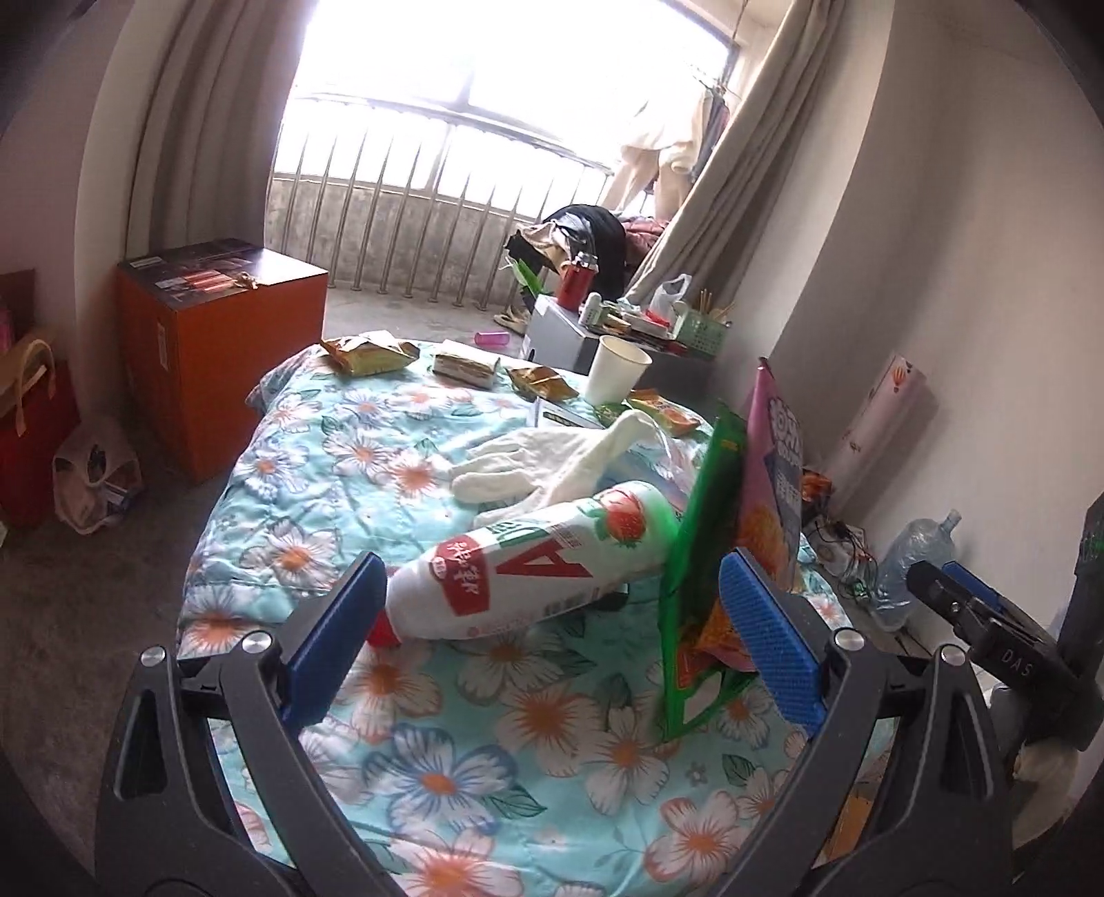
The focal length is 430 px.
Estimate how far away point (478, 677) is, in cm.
22.0
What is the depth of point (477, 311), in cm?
232.6
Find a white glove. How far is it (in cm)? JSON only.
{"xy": [544, 462], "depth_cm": 35.3}
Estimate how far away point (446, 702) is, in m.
0.198
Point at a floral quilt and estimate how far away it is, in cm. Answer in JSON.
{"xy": [428, 767], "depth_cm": 16.4}
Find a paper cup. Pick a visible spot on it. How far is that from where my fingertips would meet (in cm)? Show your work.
Where the fingertips would meet: at (554, 549), depth ≈ 13.1 cm
Paper cup: at (615, 369), depth ≈ 52.5 cm
Forward = object depth − fingertip depth = 52.5 − 13.1 = 39.4 cm
Right of the fingertips ≈ 7.6 cm
Down from the fingertips ≈ -12.2 cm
Straight-line distance = √(forward² + right² + down²) = √(39.4² + 7.6² + (-12.2)²) = 41.9 cm
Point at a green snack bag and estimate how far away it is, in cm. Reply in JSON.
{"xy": [697, 546], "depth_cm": 23.1}
